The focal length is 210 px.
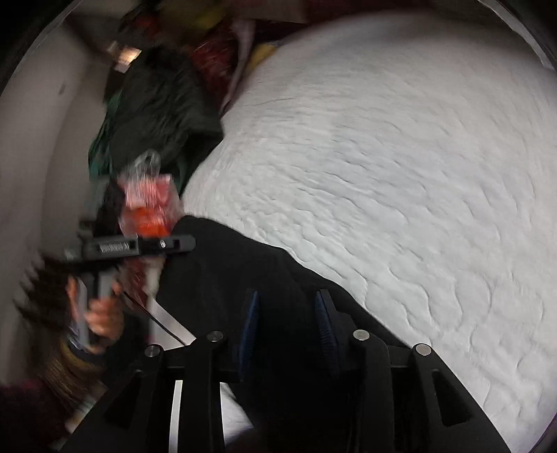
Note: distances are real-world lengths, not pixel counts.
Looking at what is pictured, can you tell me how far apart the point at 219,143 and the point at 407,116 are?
0.351 metres

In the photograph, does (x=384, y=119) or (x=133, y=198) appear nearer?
(x=384, y=119)

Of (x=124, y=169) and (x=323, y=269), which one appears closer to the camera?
(x=323, y=269)

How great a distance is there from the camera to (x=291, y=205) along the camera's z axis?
180 mm

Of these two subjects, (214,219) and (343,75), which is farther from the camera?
(214,219)

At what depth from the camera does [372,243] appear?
0.121 meters

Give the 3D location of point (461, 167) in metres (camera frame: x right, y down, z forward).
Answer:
(0.101, -0.040, 0.086)

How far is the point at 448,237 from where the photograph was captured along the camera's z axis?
8.8cm

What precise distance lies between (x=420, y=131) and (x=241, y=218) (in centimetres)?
18.8

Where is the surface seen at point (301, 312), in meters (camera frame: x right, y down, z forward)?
(0.011, 0.045, 0.127)

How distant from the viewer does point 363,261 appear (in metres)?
0.122

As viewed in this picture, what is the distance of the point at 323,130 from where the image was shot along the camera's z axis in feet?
0.578

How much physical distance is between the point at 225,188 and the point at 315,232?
0.563 ft

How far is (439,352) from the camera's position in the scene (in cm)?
7.5

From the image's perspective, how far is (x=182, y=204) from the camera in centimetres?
42.8

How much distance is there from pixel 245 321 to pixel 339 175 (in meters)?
0.119

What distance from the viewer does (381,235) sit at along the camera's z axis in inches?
4.65

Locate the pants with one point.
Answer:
(236, 264)
